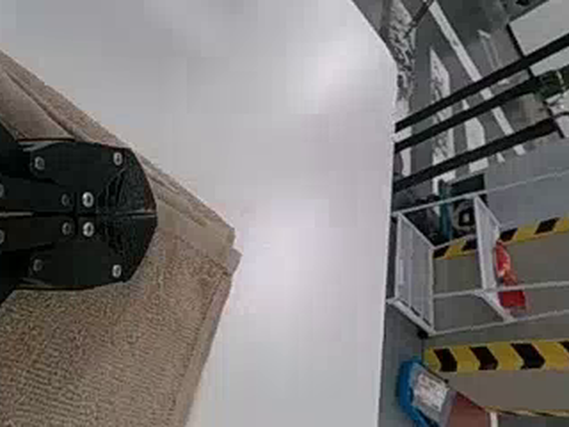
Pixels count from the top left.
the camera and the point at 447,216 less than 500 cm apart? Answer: Yes
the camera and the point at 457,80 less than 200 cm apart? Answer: No
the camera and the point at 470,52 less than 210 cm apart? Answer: No
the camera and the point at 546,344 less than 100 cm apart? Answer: No
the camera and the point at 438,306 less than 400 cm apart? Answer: Yes
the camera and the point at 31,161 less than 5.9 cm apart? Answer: No
